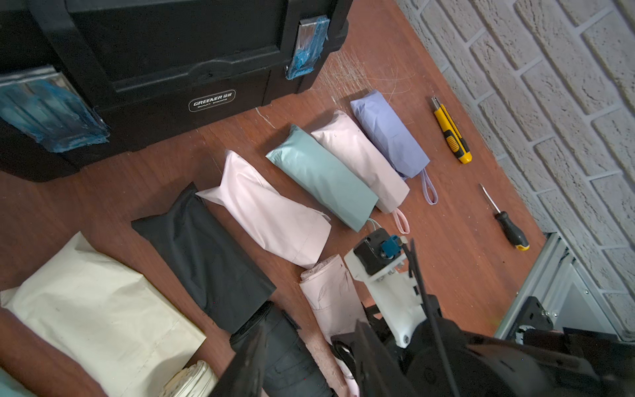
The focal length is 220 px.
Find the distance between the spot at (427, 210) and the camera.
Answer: 431 millimetres
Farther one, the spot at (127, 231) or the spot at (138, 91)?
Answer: The spot at (127, 231)
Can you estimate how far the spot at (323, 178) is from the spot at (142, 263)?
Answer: 244 millimetres
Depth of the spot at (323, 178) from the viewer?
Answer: 325 millimetres
